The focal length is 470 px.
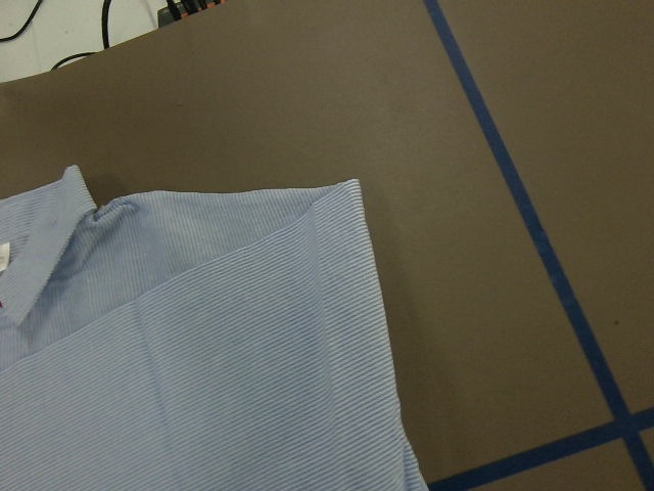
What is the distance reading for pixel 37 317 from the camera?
34.8 cm

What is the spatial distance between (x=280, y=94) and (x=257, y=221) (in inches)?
4.12

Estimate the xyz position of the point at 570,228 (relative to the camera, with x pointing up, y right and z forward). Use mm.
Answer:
(10, 161, 314)

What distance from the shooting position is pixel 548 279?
307 mm

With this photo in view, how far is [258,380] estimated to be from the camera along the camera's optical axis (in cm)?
30.8

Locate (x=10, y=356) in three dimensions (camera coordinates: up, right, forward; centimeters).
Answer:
(-8.2, -23.0, 34.1)

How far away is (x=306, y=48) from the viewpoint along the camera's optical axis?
0.377 meters

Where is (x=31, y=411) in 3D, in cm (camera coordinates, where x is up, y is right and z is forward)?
(-11.6, -20.5, 32.5)

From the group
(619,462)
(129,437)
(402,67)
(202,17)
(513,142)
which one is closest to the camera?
(619,462)

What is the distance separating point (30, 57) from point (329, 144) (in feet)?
1.385

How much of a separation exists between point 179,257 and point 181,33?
0.640ft

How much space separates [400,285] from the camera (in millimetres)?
319

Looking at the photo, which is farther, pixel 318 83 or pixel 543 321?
pixel 318 83

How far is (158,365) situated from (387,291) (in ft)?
0.536

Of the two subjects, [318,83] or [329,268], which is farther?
[318,83]

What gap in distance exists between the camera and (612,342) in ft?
0.961

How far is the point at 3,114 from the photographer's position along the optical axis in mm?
397

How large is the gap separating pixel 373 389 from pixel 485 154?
0.179 m

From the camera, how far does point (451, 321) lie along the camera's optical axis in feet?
1.011

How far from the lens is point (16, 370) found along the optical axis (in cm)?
33.4

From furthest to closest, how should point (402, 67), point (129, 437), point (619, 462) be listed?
point (402, 67)
point (129, 437)
point (619, 462)
